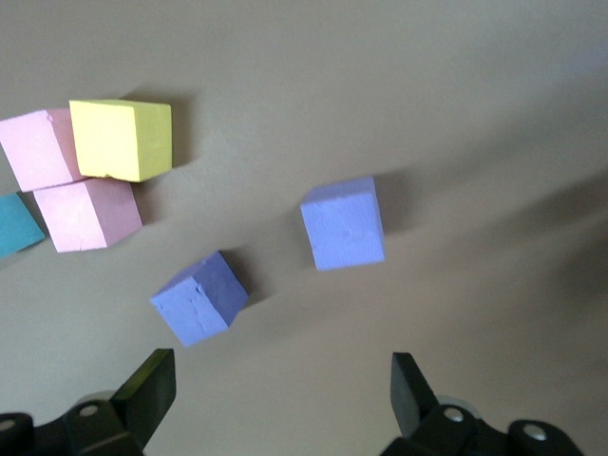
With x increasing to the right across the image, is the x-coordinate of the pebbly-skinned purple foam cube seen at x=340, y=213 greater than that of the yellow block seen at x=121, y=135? Yes.
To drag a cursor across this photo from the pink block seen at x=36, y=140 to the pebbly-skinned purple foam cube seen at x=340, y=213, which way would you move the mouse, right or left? Right.
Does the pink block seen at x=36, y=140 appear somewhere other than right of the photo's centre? Yes.
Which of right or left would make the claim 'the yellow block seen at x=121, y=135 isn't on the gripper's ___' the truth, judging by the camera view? Right.
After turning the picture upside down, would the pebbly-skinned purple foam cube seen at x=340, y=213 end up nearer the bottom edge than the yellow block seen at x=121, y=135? No.
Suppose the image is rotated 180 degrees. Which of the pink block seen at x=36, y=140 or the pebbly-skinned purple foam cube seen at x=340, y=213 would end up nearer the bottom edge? The pink block.
